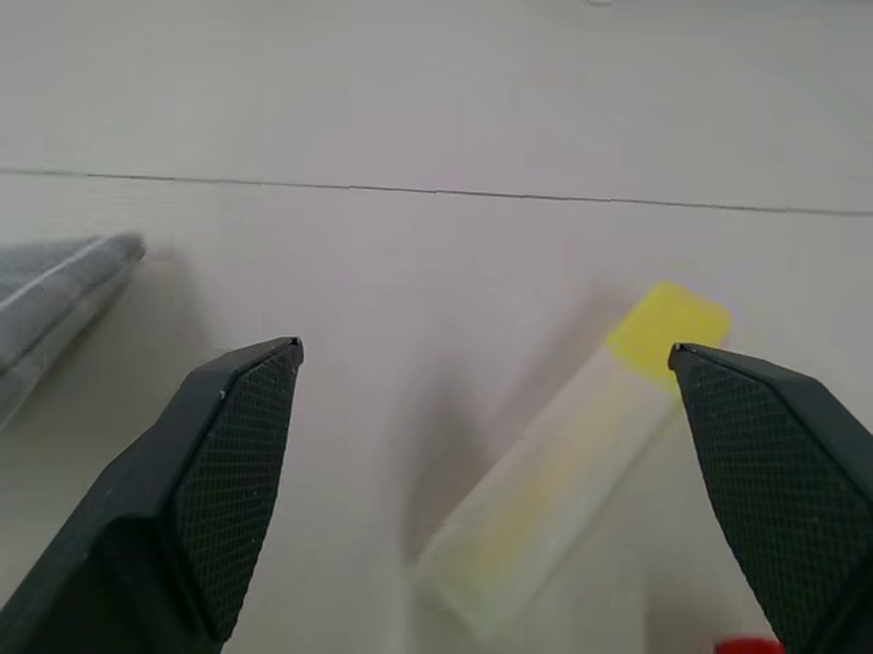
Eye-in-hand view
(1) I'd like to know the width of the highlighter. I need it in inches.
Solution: 1.1 inches
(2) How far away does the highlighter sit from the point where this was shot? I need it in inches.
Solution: 5.8 inches
